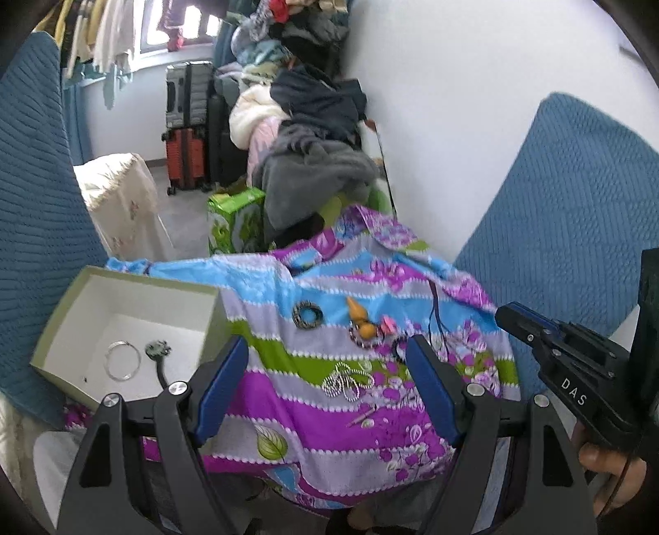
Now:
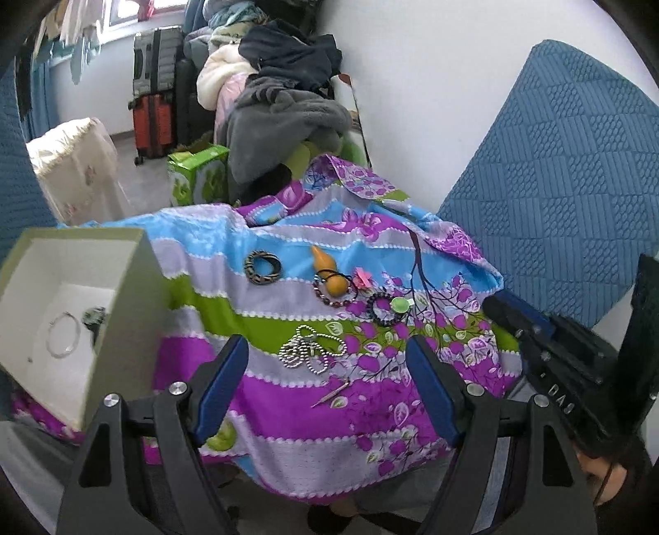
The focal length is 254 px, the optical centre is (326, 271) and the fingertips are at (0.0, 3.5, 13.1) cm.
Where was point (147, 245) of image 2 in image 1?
[220, 298]
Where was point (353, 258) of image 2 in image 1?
[381, 307]
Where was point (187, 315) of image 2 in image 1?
[248, 353]
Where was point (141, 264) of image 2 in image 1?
[217, 315]
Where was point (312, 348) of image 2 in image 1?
[348, 381]
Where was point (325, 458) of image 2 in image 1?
[355, 466]
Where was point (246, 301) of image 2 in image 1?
[294, 342]
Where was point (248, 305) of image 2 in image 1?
[296, 347]
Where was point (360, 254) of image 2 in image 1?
[386, 304]
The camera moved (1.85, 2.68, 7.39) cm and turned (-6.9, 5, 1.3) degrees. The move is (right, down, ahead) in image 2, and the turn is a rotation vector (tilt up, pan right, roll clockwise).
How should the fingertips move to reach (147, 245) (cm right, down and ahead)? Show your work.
Same point in image 1: (220, 298)
Lens distortion: too large to triangulate
Estimated depth: about 18.6 cm
Right of the camera: about -16.2 cm
Down from the camera: about -2.4 cm
From the fingertips = (right, down, depth) - fingertips = (-16.2, -2.4, 18.6) - (0.0, 3.5, 13.1) = (-16.2, -5.9, 5.5) cm
If I closed now, would that point be between the fingertips? no
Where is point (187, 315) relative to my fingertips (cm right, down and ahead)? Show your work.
Same point in image 1: (248, 353)
Lens distortion: too large to triangulate
Estimated depth: about 22.9 cm
Right of the camera: about -14.3 cm
Down from the camera: about 4.5 cm
From the fingertips = (right, down, depth) - fingertips = (-14.3, 4.5, 22.9) - (0.0, 3.5, 13.1) = (-14.3, 1.0, 9.8) cm
If I closed now, would that point be between the fingertips? no
